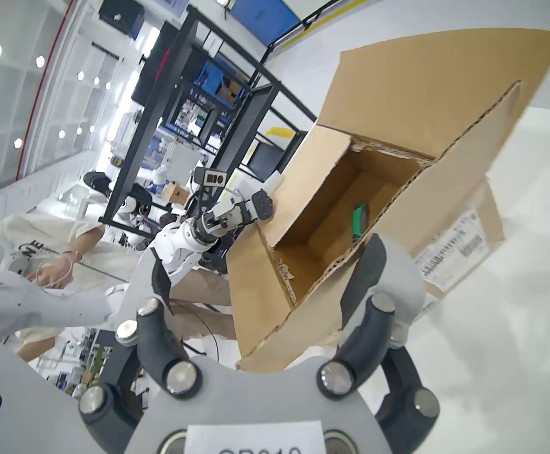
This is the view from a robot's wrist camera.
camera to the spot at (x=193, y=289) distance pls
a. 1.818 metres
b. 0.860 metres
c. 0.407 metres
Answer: b
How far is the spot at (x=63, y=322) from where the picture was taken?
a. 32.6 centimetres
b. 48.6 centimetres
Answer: b
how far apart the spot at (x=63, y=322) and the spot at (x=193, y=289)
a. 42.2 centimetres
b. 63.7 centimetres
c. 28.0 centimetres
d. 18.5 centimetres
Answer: a
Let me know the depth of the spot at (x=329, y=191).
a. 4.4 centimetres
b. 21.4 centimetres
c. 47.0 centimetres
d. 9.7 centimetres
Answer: c
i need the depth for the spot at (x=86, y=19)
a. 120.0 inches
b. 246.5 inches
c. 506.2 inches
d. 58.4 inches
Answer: a
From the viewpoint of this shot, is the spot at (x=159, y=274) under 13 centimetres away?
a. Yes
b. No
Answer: a
